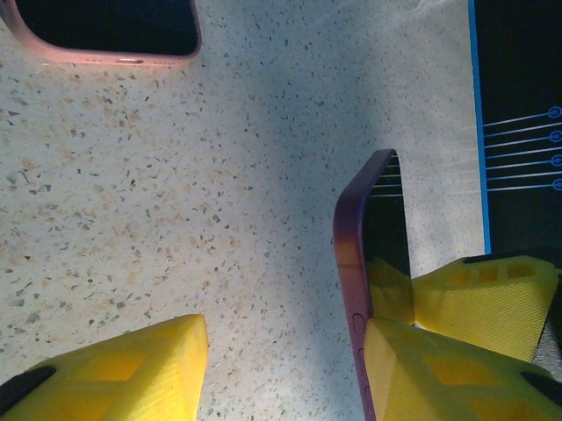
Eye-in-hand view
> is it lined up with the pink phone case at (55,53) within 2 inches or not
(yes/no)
No
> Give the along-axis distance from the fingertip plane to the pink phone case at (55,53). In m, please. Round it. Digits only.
0.06
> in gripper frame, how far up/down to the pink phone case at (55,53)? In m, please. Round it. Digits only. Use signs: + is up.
0.07
